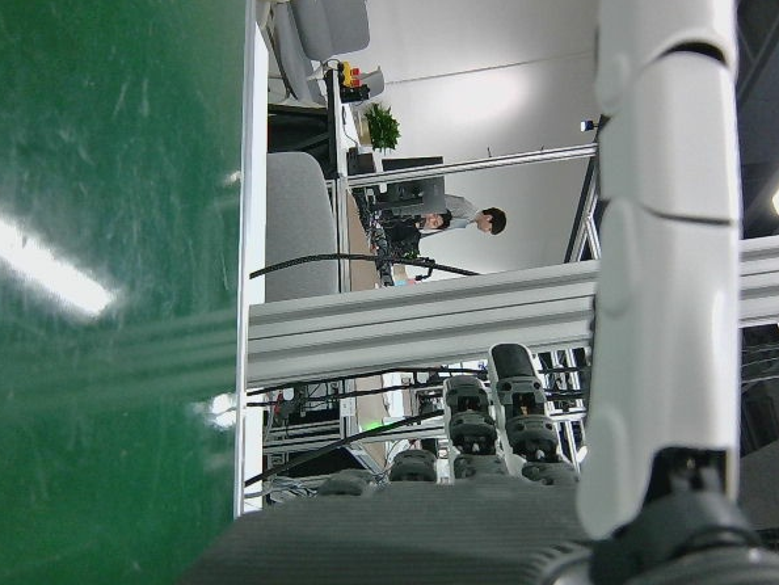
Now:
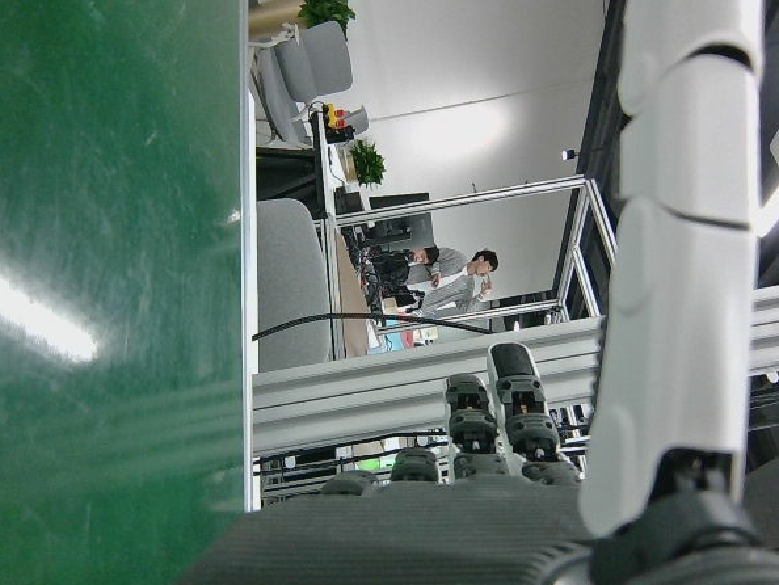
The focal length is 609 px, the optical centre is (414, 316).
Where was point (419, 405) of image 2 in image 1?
[421, 341]
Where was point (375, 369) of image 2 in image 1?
[378, 303]
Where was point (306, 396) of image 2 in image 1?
[306, 328]
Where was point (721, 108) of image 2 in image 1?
moved
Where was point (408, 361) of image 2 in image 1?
[412, 296]
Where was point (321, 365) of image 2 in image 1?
[324, 297]
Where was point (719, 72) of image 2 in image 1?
moved
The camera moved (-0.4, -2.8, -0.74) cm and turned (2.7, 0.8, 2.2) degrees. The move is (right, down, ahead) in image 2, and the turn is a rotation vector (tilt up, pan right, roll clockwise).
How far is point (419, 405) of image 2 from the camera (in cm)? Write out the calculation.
Match in image 1: (421, 341)
Lens distortion: small
Without the rotation = (421, 341) rotated by (-2.7, -0.8, -2.2) degrees = (414, 370)
Shift in y = 370 − 405 = -35 px
Pixels from centre = 370 − 316 = 54 px
Depth = (focal length × move down − pixels from centre × move ahead) / shift = (609 × (-2.8) − 54 × (-0.74)) / (-35) = (-1705.2 − (-39.96)) / (-35) = -1665.24 / (-35) = 47.6 cm
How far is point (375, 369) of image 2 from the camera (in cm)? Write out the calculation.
Match in image 1: (378, 303)
Lens distortion: small
Without the rotation = (378, 303) rotated by (-2.7, -0.8, -2.2) degrees = (370, 333)
Shift in y = 333 − 369 = -36 px
Pixels from centre = 333 − 316 = 17 px
Depth = (focal length × move down − pixels from centre × move ahead) / shift = (609 × (-2.8) − 17 × (-0.74)) / (-36) = (-1705.2 − (-12.58)) / (-36) = -1692.62 / (-36) = 47.0 cm
